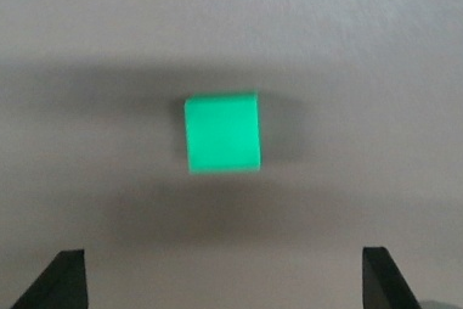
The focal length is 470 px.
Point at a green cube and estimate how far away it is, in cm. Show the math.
Position in the image: (221, 123)
Opposite edges: (220, 95), (225, 170)
Span in the image = sqrt((225 - 220)**2 + (170 - 95)**2) = 75 px
Real span ~ 3.7 cm
Depth = focal length * real span / span in the image = 470 * 3.7 / 75 = 23.2 cm
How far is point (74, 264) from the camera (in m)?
0.140
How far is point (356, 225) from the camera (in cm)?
26.0
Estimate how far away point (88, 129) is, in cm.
25.8
